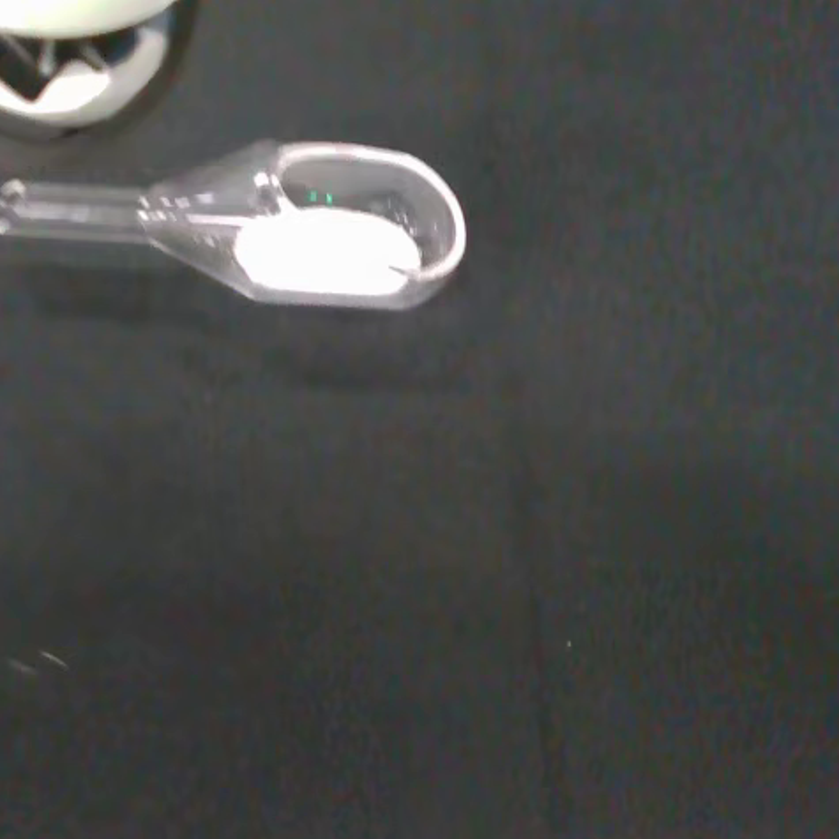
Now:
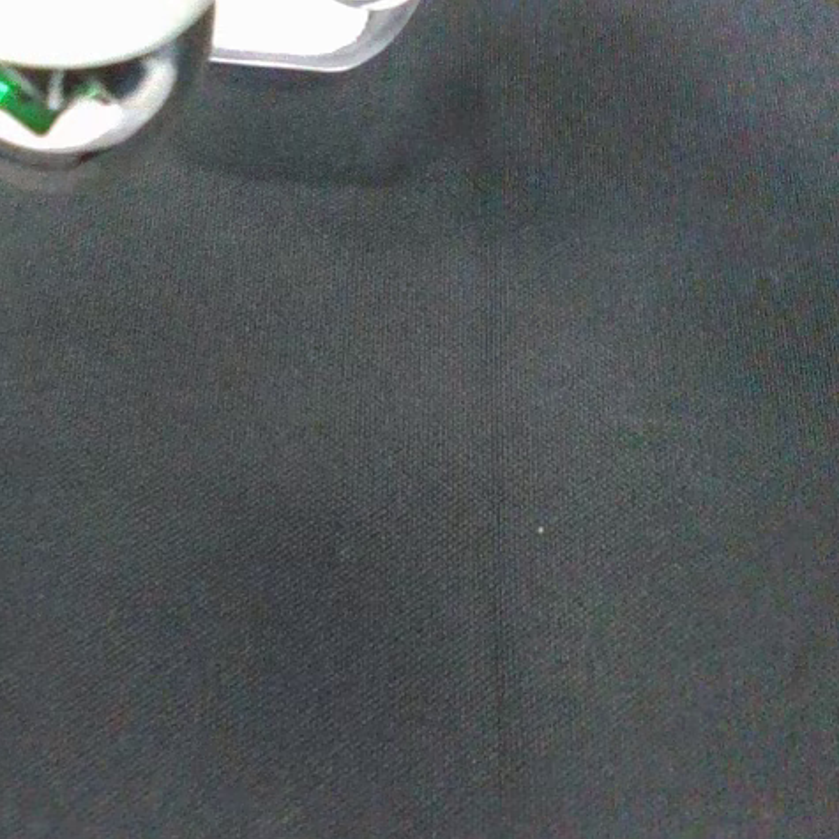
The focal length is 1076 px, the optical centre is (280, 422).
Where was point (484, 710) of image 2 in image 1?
[541, 772]
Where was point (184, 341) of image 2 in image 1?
[306, 507]
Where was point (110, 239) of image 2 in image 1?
[245, 431]
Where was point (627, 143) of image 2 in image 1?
[614, 340]
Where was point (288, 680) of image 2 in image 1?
[403, 757]
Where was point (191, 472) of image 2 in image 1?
[320, 606]
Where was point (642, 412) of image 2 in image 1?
[637, 547]
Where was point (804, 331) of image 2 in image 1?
[749, 480]
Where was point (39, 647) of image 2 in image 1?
[227, 740]
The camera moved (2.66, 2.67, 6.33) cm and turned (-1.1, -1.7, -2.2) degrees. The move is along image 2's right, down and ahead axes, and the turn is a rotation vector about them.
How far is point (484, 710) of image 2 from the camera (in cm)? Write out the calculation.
Same point in image 1: (541, 772)
Lens distortion: small
With the camera's turn undone = (541, 772) rotated by (1.1, 1.7, 2.2) degrees = (560, 762)
Parallax in x = 560 - 484 = 76 px
Pixels from centre = 560 - 280 = 280 px
Depth = (focal length * move right - pixels from centre * move ahead) / parallax = (1076 * 2.66 - 280 * 6.33) / 76 = (2862.16 - 1772.4) / 76 = 1089.76 / 76 = 14.3 cm
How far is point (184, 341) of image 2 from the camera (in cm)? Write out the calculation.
Same point in image 1: (306, 507)
Lens distortion: small
With the camera's turn undone = (306, 507) rotated by (1.1, 1.7, 2.2) degrees = (335, 488)
Parallax in x = 335 - 184 = 151 px
Pixels from centre = 335 - 280 = 55 px
Depth = (focal length * move right - pixels from centre * move ahead) / parallax = (1076 * 2.66 - 55 * 6.33) / 151 = (2862.16 - 348.15) / 151 = 2514.01 / 151 = 16.6 cm
